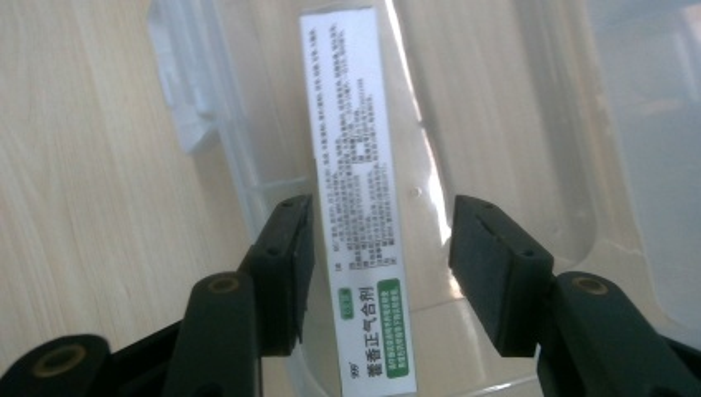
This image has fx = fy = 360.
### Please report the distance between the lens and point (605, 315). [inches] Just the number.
2.4

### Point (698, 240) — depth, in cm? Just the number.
22.8

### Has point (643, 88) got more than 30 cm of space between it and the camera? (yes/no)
No.

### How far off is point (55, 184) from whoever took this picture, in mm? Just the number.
221

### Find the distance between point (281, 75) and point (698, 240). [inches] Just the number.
11.2

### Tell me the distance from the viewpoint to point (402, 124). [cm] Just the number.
22.1

